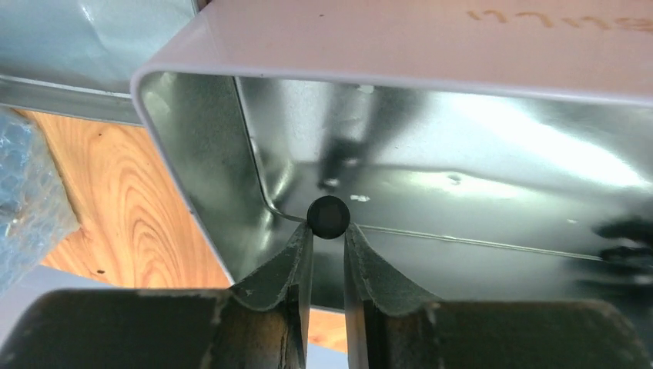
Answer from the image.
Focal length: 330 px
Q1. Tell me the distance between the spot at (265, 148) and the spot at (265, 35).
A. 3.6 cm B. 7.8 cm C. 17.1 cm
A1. B

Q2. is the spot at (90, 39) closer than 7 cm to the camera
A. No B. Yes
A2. A

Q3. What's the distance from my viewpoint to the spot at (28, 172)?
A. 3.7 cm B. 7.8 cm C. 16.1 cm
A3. C

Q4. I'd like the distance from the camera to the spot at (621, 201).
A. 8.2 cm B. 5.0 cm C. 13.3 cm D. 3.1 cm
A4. C

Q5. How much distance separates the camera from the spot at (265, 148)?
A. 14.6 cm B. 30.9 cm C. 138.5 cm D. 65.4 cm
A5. A

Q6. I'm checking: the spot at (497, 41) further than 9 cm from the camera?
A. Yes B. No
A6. B

